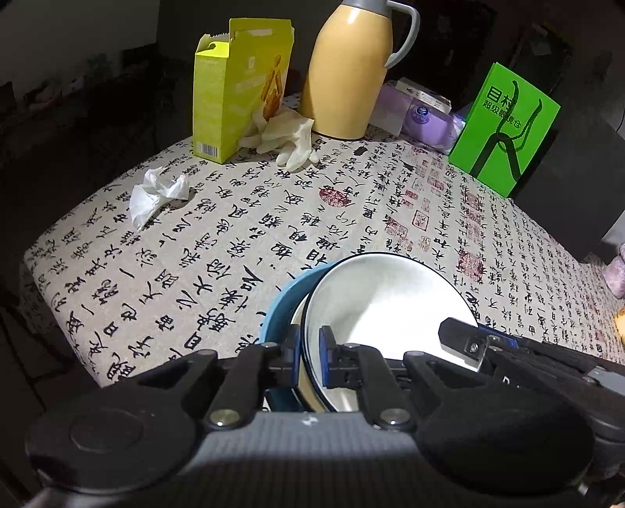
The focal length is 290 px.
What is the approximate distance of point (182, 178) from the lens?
12.31 inches

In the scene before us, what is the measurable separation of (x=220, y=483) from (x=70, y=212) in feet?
1.213

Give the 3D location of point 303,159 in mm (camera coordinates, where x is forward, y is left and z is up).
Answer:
(415, 11, 149)

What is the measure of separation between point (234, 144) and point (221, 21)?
2.784 metres

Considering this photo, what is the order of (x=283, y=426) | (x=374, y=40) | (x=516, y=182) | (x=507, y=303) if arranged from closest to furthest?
(x=283, y=426), (x=507, y=303), (x=374, y=40), (x=516, y=182)

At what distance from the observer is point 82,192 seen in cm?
105.8

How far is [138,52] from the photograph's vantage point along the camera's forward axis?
5.109 ft

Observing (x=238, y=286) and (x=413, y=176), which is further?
(x=413, y=176)

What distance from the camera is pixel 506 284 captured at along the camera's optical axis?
0.364m

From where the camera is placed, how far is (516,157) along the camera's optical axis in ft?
1.685

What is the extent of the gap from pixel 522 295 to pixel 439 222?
0.584 ft

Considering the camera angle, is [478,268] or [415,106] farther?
[415,106]

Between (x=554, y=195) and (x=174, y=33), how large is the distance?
2.948 m

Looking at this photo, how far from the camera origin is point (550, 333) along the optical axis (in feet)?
1.066

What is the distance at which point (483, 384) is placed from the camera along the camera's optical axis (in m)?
0.070

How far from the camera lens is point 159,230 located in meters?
0.283

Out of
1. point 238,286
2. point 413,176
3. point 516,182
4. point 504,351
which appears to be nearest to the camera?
point 504,351

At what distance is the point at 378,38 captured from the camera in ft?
1.225

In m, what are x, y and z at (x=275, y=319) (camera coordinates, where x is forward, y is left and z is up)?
(0.171, 0.021, -0.035)

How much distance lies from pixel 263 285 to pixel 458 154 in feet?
1.847

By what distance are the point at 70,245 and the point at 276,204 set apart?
0.253 metres

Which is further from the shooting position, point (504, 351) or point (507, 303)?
point (507, 303)

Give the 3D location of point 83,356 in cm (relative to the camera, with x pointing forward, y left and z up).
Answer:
(18.8, 20.0, -8.4)
